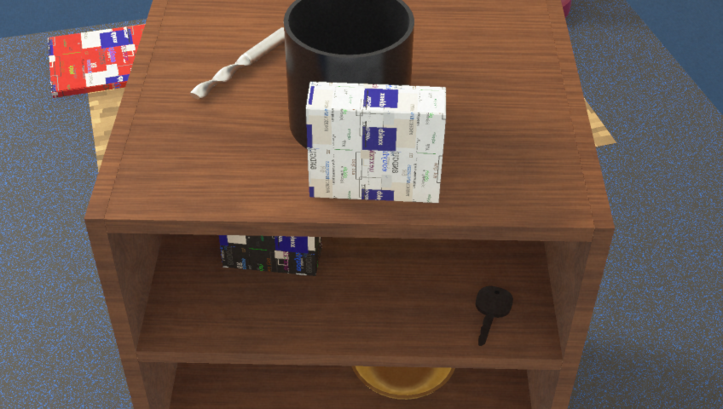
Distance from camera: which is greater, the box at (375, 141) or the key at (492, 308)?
The key

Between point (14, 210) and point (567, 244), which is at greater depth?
Point (14, 210)

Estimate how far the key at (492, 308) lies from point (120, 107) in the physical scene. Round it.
31 cm

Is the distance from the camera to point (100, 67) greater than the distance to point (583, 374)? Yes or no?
Yes

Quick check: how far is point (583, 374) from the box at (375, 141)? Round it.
54 cm

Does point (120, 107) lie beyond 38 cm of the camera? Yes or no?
Yes

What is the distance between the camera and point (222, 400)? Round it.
83 cm

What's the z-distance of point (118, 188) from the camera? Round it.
63 cm

